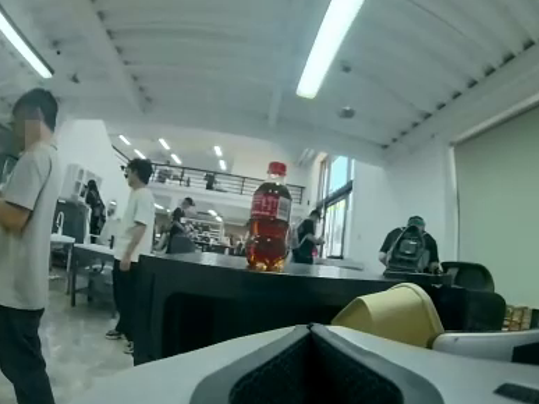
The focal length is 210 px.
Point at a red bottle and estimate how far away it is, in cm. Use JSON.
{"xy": [272, 199], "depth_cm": 29.0}
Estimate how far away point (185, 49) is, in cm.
157.0
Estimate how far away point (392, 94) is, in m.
2.03
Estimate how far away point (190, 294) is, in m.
0.20
